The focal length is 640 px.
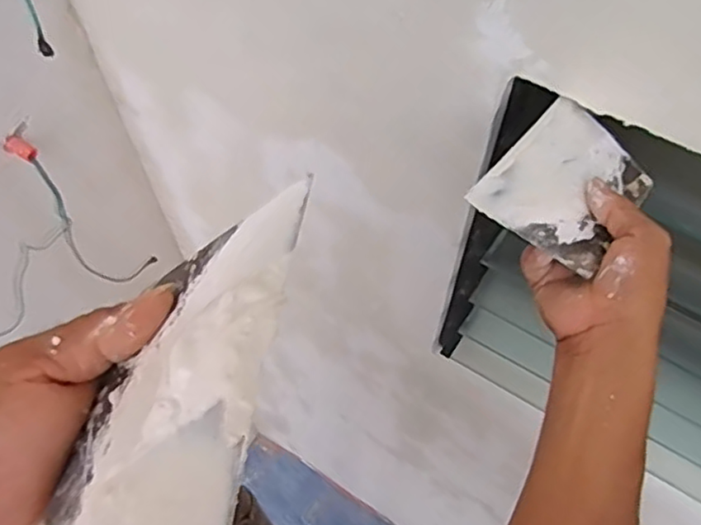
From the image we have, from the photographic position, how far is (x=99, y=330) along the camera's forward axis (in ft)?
0.78

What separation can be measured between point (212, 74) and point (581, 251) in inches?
20.49

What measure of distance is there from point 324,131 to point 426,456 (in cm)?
100.3

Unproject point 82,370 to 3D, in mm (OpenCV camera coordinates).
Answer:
(-98, 40, 237)

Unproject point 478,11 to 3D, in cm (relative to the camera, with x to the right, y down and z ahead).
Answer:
(9.3, -18.2, 47.0)

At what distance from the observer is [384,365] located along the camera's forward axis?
3.754 feet

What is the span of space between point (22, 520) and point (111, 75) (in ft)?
2.70

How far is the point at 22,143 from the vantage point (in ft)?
2.73

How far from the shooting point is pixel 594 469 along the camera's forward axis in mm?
372

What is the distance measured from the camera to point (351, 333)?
3.844 ft

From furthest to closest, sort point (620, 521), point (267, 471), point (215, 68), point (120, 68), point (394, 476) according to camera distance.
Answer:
point (267, 471), point (394, 476), point (120, 68), point (215, 68), point (620, 521)

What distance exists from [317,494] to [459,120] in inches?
91.31

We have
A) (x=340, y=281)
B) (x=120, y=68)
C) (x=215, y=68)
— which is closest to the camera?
(x=215, y=68)

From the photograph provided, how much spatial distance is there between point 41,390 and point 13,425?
0.01m

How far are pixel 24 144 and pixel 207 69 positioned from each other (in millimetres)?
267

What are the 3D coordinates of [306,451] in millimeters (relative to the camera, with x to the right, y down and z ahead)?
(-154, 668, 2250)

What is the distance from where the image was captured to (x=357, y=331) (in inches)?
45.23

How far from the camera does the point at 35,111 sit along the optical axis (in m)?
0.84

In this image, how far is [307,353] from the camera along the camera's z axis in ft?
4.46

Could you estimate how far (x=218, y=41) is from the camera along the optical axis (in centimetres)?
72.1

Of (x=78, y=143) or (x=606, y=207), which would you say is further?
(x=78, y=143)

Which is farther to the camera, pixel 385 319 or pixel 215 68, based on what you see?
pixel 385 319

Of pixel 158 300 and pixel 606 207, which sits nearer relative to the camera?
pixel 158 300
